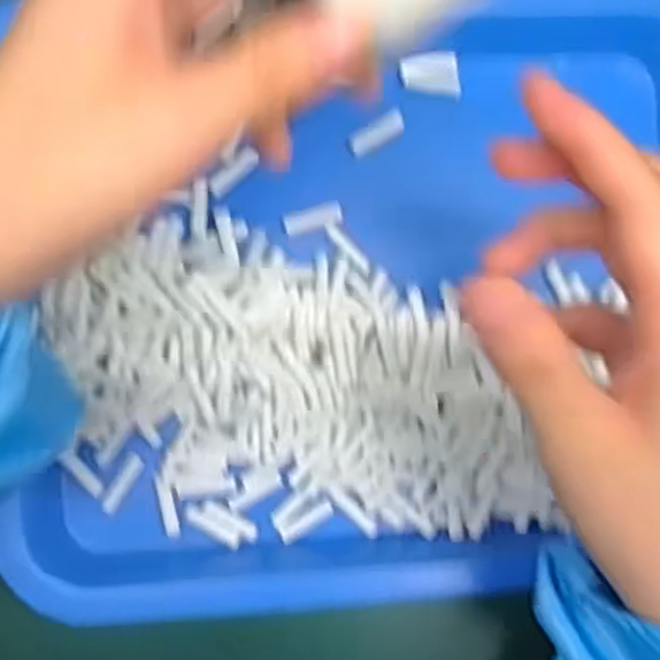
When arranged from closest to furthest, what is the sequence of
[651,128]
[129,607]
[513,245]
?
[513,245] → [129,607] → [651,128]

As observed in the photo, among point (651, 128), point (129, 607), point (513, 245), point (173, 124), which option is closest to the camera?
point (173, 124)

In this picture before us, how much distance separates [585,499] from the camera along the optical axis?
0.765 ft

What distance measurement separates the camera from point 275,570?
34.6cm

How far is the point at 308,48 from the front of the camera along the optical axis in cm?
21.3

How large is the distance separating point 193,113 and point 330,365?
5.85 inches

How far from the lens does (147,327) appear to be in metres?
0.34

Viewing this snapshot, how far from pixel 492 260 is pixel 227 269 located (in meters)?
0.11

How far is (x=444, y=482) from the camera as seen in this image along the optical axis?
13.63 inches

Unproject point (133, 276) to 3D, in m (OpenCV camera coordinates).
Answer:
(-0.073, -0.020, 0.337)

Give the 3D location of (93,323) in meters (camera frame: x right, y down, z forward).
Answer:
(-0.086, -0.002, 0.328)

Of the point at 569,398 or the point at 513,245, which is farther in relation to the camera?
the point at 513,245

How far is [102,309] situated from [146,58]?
0.14 m

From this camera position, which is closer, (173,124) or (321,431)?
(173,124)

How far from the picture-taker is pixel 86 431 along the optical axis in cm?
33.6

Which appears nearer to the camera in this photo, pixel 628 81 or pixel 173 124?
pixel 173 124

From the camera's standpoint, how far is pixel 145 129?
0.660ft

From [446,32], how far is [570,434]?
0.672 ft

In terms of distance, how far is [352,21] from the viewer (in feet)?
0.71

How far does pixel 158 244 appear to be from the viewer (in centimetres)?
34.4

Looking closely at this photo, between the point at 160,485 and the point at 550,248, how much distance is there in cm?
17.0

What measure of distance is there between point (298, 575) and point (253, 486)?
0.04m

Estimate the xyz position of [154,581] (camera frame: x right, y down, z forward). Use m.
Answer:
(-0.067, 0.095, 0.335)
